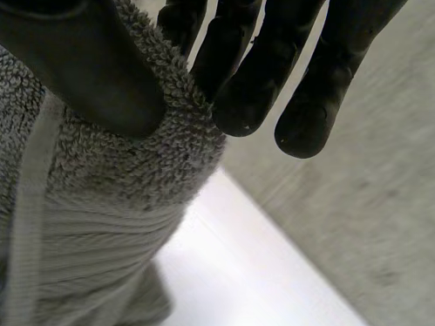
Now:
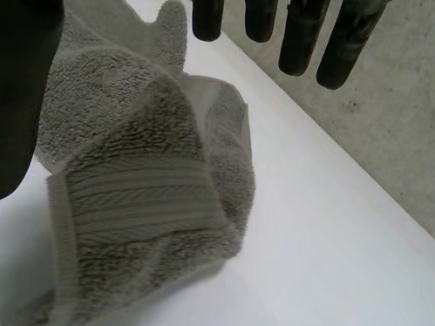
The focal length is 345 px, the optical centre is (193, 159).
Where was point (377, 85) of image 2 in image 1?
[420, 252]
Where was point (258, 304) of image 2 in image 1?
out of view
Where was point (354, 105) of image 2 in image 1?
[389, 274]
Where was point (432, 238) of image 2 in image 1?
out of view
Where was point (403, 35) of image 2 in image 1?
out of view
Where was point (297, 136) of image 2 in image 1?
out of view
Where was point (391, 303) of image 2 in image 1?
out of view
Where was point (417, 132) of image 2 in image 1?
out of view
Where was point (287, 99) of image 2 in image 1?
[297, 260]
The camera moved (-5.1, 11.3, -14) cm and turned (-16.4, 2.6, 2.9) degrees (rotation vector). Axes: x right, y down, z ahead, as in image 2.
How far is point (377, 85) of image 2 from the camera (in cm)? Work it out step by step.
Same point in image 1: (420, 252)
Lens distortion: small
With the camera's turn undone = (420, 252) rotated by (16.4, -2.6, -2.9) degrees = (394, 140)
Parallax in y = 140 - 85 = 55 px
Pixels from centre = 140 - 159 = -19 px
Depth = (focal length × move down - pixels from centre × move ahead) / parallax = (345 × 11.3 - (-19) × (-14)) / 55 = (3898.5 - 266) / 55 = 3632.5 / 55 = 66.0 cm
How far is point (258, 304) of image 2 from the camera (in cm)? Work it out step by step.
Same point in image 1: out of view, so can't triangulate
Estimated depth ≈ 25.6 cm
